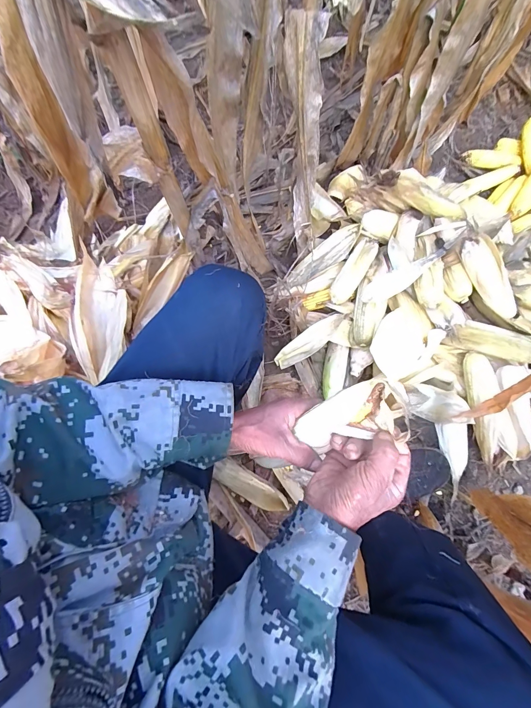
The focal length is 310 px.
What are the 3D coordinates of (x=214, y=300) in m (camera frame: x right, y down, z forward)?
(-0.064, -0.069, 0.394)

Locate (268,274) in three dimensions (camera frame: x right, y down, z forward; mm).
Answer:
(9, -228, 888)

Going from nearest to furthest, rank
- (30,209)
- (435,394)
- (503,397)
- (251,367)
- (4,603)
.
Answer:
(4,603)
(251,367)
(503,397)
(435,394)
(30,209)

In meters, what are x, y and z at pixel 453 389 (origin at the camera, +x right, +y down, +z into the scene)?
(0.477, 0.088, 0.790)

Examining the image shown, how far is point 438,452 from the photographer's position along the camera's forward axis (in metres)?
0.703

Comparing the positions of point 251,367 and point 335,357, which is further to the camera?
point 335,357

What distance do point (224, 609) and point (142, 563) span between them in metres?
0.090

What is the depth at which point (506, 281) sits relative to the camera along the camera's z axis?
2.421ft

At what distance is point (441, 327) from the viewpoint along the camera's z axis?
75.1 centimetres

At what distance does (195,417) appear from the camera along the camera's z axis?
1.210 ft

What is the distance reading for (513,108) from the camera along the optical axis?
3.550 feet

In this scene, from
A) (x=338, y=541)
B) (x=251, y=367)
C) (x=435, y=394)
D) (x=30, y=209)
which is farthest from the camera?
(x=30, y=209)

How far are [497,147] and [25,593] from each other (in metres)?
1.461

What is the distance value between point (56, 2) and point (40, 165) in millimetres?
1041

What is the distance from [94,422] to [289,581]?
25.6 centimetres

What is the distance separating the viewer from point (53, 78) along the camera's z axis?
270 millimetres

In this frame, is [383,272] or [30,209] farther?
[30,209]

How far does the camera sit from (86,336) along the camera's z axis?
0.541m

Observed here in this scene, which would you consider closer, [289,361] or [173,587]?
[173,587]

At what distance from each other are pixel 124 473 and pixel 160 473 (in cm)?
6.6

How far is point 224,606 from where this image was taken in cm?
31.3

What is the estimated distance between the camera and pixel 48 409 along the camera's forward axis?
12.57 inches

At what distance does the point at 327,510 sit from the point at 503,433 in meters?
0.585
